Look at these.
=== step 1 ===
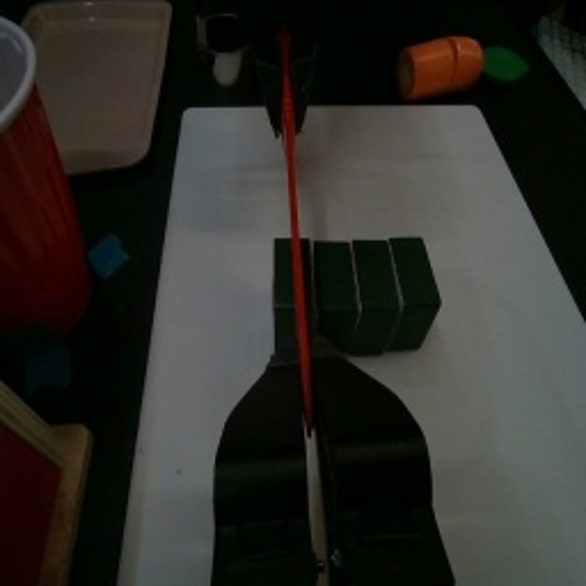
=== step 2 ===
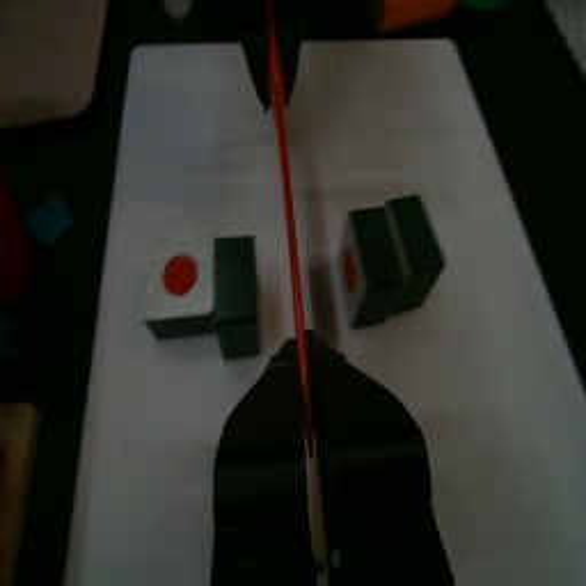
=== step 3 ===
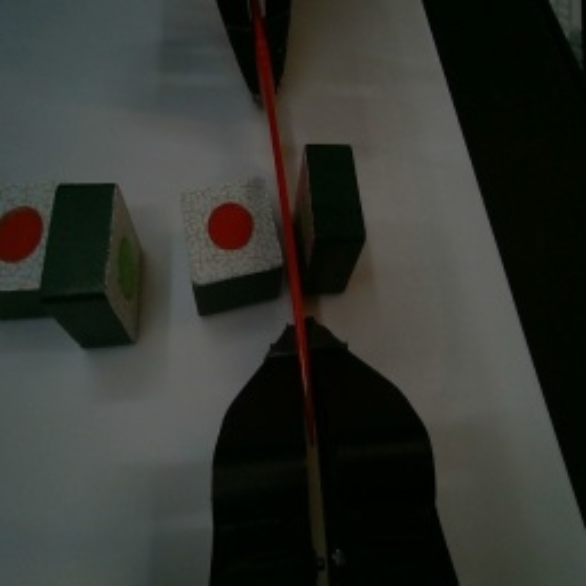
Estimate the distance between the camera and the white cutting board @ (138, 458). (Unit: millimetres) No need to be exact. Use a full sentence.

In this image, the depth of the white cutting board @ (138, 458) is roughly 120 millimeters.

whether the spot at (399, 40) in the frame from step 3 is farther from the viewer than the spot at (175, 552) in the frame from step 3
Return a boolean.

True

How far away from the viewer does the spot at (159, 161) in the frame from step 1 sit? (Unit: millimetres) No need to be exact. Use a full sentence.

Along the camera's viewing axis, the spot at (159, 161) in the frame from step 1 is 241 millimeters out.

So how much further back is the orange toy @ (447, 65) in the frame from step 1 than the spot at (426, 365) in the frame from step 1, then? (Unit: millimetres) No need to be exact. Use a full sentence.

The range offset of the orange toy @ (447, 65) in the frame from step 1 beyond the spot at (426, 365) in the frame from step 1 is 91 millimeters.

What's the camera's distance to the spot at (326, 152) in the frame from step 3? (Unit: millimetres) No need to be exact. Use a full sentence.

The distance from the camera to the spot at (326, 152) in the frame from step 3 is 121 millimeters.

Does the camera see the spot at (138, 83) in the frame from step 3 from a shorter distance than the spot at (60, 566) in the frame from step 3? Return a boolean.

False

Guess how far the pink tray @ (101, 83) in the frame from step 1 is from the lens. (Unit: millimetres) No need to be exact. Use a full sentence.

Seen from the camera, the pink tray @ (101, 83) in the frame from step 1 lies at a depth of 272 millimeters.

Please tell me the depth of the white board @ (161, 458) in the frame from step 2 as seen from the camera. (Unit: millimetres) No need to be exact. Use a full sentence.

The estimated depth of the white board @ (161, 458) in the frame from step 2 from the camera is 161 millimeters.

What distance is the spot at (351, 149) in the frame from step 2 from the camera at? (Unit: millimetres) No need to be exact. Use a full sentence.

Measured from the camera, the spot at (351, 149) in the frame from step 2 is 234 millimeters away.

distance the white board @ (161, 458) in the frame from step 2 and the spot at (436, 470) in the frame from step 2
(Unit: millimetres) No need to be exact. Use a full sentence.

The white board @ (161, 458) in the frame from step 2 and the spot at (436, 470) in the frame from step 2 are 128 millimeters apart.

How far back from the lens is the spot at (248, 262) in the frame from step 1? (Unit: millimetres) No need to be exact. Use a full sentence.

Relative to the camera, the spot at (248, 262) in the frame from step 1 sits at a depth of 205 millimeters.

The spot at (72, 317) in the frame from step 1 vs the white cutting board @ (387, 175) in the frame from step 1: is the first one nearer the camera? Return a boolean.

True

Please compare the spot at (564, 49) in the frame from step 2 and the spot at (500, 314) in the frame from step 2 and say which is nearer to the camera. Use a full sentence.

Between the spot at (500, 314) in the frame from step 2 and the spot at (564, 49) in the frame from step 2, the nearer to the camera turns out to be the spot at (500, 314) in the frame from step 2.

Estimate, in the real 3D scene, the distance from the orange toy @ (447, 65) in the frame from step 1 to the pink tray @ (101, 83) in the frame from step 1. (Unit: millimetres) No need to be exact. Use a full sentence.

The direct distance between the orange toy @ (447, 65) in the frame from step 1 and the pink tray @ (101, 83) in the frame from step 1 works out to 270 millimeters.

